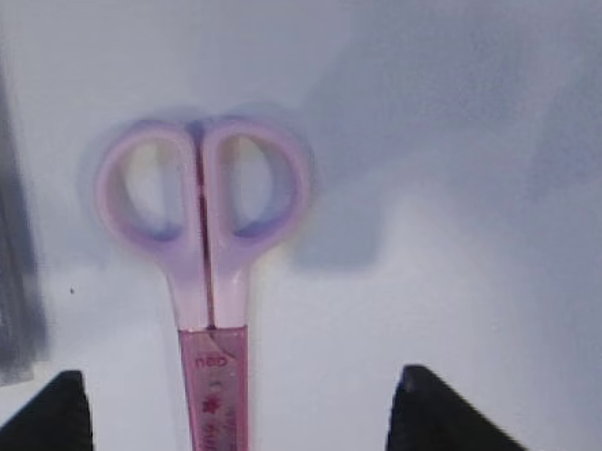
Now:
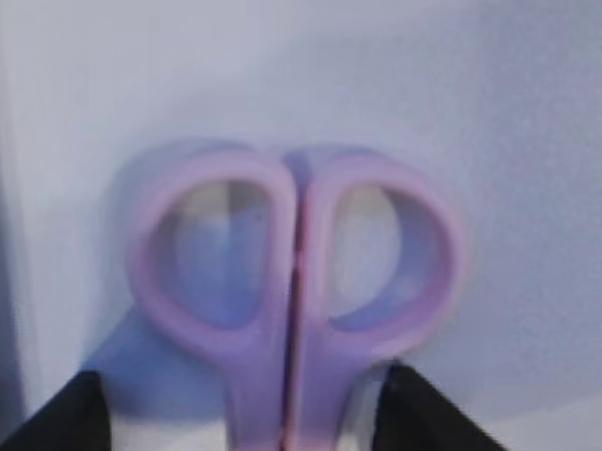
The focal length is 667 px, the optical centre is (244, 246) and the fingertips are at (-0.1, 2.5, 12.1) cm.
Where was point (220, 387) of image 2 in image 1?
[165, 282]
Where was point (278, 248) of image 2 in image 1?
[188, 183]
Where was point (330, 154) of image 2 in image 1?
[215, 119]
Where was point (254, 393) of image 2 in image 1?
[185, 281]
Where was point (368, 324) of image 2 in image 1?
[257, 232]
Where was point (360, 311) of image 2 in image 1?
[253, 223]
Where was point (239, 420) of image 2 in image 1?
[179, 303]
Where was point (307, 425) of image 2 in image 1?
[224, 303]
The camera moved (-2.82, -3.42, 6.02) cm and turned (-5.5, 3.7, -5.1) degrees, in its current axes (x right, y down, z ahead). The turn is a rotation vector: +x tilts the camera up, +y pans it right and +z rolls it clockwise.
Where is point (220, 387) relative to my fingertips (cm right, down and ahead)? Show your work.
Match in image 1: (165, 282)
Lens distortion: small
Corrected for the turn = (165, 282) rotated by (5.5, -3.7, 5.1) degrees = (121, 209)
Shift in y = 209 - 387 = -178 px
Pixels from centre = 209 - 246 = -37 px
Depth = (focal length · move down - pixels from centre · move ahead) / shift = (667 · (-3.42) - (-37) · 6.02) / (-178) = (-2281.14 - (-222.74)) / (-178) = -2058.4 / (-178) = 11.6 cm
Right of the camera = (x - centre x) · depth / focal length = (220 - 244) · 11.6 / 667 = -0.4 cm
Down from the camera = (y - centre y) · depth / focal length = (387 - 246) · 11.6 / 667 = 2.5 cm
Offset = (right, down, depth) - fingertips = (-0.4, 2.5, 11.6) - (-0.1, 2.5, 12.1) = (-0.3, 0.0, -0.5) cm
Would the fingertips close on that exact spot? yes
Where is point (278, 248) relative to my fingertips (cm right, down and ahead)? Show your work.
Match in image 1: (188, 183)
Lens distortion: small
Corrected for the turn = (188, 183) rotated by (5.5, -3.7, 5.1) degrees = (152, 110)
Shift in y = 110 - 248 = -138 px
Pixels from centre = 110 - 246 = -136 px
Depth = (focal length · move down - pixels from centre · move ahead) / shift = (667 · (-3.42) - (-136) · 6.02) / (-138) = (-2281.14 - (-818.72)) / (-138) = -1462.42 / (-138) = 10.6 cm
Right of the camera = (x - centre x) · depth / focal length = (278 - 244) · 10.6 / 667 = 0.5 cm
Down from the camera = (y - centre y) · depth / focal length = (248 - 246) · 10.6 / 667 = 0.0 cm
Offset = (right, down, depth) - fingertips = (0.5, 0.0, 10.6) - (-0.1, 2.5, 12.1) = (0.6, -2.5, -1.5) cm
Would the fingertips close on that exact spot? no
